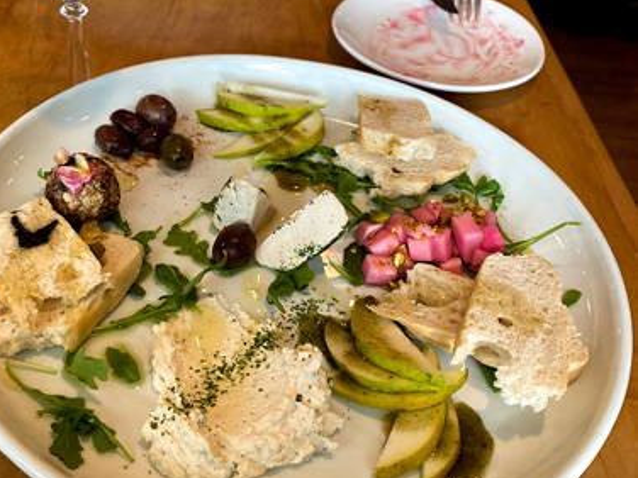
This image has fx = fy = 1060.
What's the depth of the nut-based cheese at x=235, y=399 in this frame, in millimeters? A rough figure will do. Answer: 469 millimeters
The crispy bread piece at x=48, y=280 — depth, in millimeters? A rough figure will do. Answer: 488 millimeters
